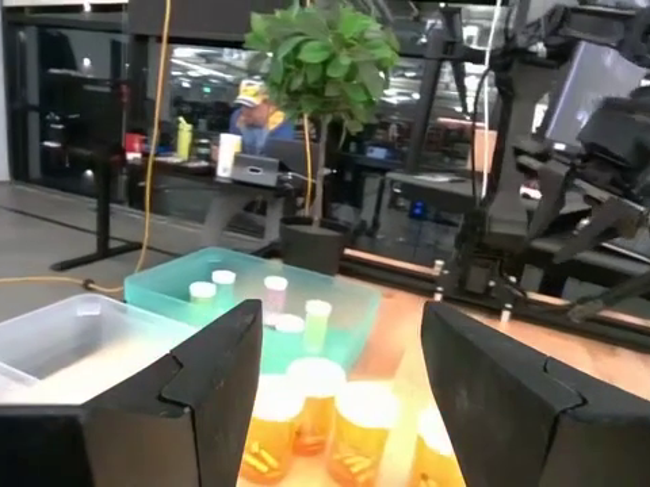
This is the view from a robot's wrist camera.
The distance between the camera and the surface at (33, 203) comes out to 3.45 m.
The distance between the camera and the surface at (496, 287) comes out to 0.70 m.
The distance between the camera and the surface at (104, 104) comes out to 1.97 m.
